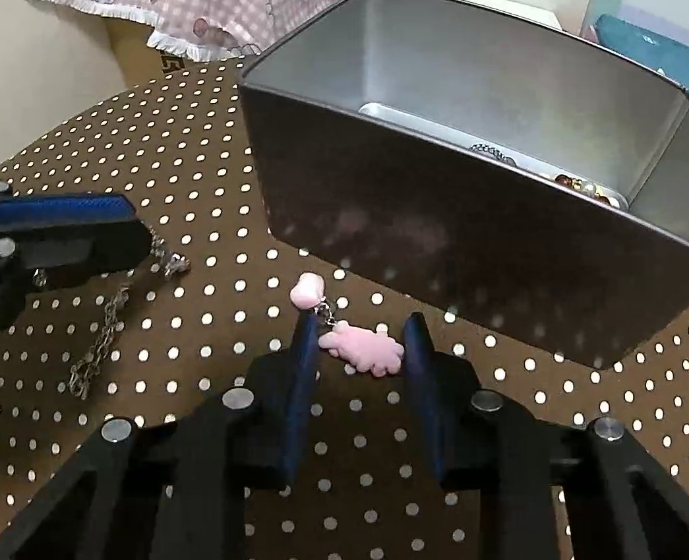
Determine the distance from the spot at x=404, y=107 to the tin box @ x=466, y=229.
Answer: A straight line from the spot at x=404, y=107 to the tin box @ x=466, y=229 would be 11.1 cm long.
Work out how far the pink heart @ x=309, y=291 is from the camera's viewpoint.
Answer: The z-distance from the camera to the pink heart @ x=309, y=291 is 13.2 cm.
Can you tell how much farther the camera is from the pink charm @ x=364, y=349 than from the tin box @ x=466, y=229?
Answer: The difference in camera distance, the pink charm @ x=364, y=349 minus the tin box @ x=466, y=229, is 2.4 cm.
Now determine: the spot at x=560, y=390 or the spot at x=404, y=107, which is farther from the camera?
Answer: Comparing how far the spot at x=560, y=390 and the spot at x=404, y=107 are from the camera, the farther is the spot at x=404, y=107.
